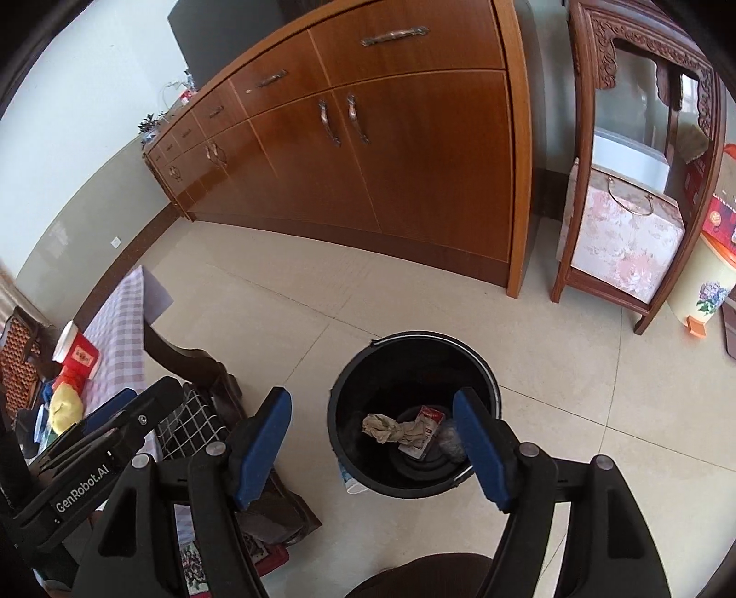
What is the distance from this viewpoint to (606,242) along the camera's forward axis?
0.442 metres

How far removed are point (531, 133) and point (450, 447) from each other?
59.2 centimetres

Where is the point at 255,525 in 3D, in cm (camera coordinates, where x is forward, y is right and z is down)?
(33.9, -18.8, 34.0)

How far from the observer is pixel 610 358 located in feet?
1.647

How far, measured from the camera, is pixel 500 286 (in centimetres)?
71.6

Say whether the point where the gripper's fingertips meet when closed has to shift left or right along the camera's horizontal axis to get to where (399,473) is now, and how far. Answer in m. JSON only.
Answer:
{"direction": "right", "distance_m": 0.051}

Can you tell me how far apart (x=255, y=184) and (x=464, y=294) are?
0.883 metres

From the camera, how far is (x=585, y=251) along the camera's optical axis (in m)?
0.503

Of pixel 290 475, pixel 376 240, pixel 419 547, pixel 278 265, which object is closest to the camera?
pixel 419 547

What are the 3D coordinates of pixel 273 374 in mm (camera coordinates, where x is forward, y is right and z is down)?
(757, -277, 163)

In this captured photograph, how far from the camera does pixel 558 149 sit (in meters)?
0.594

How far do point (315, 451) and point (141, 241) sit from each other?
8.563ft

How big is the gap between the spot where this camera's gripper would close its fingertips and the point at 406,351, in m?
0.322

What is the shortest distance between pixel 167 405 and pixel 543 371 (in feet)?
2.192

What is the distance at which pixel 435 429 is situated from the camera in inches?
20.59

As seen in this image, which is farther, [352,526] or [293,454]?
[293,454]

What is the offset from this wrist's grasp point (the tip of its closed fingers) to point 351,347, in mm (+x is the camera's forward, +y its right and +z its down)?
(610, -53, 45)

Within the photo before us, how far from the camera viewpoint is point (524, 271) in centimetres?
66.2

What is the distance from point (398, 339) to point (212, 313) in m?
0.915

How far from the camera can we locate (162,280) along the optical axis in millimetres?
1430

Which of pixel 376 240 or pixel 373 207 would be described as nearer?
pixel 373 207

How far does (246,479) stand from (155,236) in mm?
2915

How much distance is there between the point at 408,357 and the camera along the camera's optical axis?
45.7cm

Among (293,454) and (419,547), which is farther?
(293,454)

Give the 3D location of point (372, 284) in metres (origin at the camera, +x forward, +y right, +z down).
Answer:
(0.857, 0.004, -0.099)

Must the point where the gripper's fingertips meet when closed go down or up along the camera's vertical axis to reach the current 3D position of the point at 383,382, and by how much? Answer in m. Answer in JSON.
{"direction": "down", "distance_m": 0.078}

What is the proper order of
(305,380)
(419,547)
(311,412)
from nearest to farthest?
(419,547)
(311,412)
(305,380)
